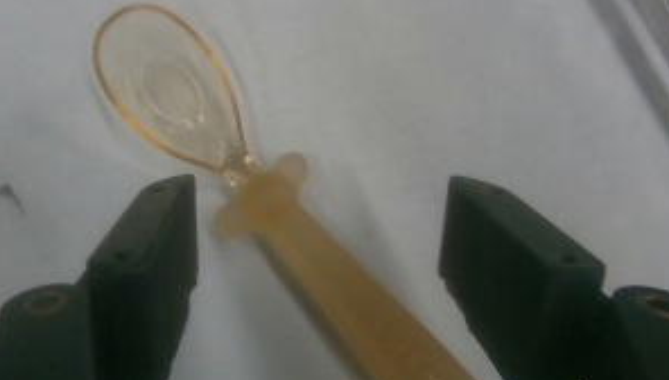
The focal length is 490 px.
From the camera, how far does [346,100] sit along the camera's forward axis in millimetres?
137

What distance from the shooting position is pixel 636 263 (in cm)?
14.9

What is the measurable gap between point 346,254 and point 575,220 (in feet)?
0.22

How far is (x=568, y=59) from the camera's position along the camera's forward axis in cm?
15.2

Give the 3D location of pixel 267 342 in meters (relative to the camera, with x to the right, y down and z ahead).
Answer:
(-0.017, 0.039, 0.126)

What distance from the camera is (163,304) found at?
7.1 centimetres

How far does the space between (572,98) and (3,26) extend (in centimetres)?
16.1

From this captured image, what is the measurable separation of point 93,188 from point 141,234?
0.06m

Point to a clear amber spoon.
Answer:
[272, 234]

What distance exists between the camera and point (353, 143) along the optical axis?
136 mm

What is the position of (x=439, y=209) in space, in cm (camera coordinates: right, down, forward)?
(2.8, 0.5, 13.9)

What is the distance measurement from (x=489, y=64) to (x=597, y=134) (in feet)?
0.12

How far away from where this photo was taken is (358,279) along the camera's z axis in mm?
128

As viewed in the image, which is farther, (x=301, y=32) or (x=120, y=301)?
(x=301, y=32)

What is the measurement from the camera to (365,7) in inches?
5.56

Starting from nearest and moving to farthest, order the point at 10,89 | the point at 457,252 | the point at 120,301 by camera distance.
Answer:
1. the point at 120,301
2. the point at 457,252
3. the point at 10,89

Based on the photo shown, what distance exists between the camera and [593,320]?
7.0cm

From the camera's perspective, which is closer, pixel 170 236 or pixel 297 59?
pixel 170 236
